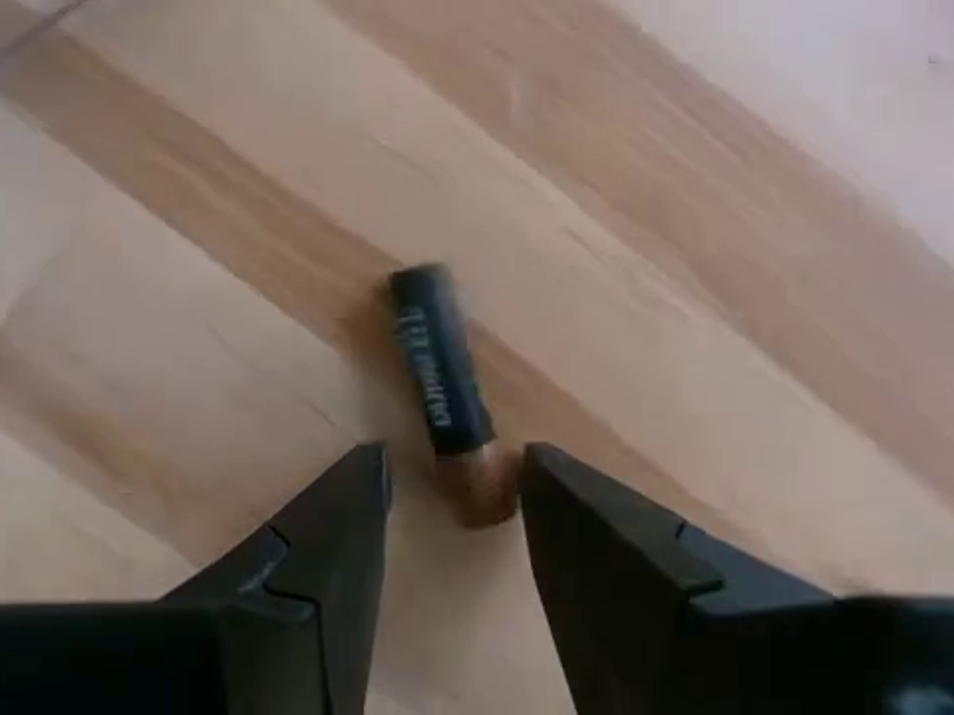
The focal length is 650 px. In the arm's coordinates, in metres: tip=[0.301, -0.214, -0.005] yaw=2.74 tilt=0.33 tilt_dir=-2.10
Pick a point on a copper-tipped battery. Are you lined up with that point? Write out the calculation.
Copper-tipped battery: at (474, 465)
Going straight down, the gripper lands at: (461, 465)
Error right in the picture ≈ 0.002 m
Error up in the picture ≈ 0.000 m
Picture right, in the arm's axes = (cos(yaw), sin(yaw)) = (cos(2.74), sin(2.74)) = (-0.920, 0.391)
Picture up, in the arm's axes = (-sin(yaw), cos(yaw)) = (-0.391, -0.920)
Move = error right × picture right + error up × picture up = 0.002 × (-0.920, 0.391) + 0.000 × (-0.391, -0.920) = (-0.002, 0.001) m
Goal = tip + move = (0.301, -0.214) + (-0.002, 0.001) = (0.299, -0.213) m
Length of the move = √((-0.002)² + 0.001²) = 0.002 m
Lined up (within 0.02 m)? 0.002 < 0.02, so yes
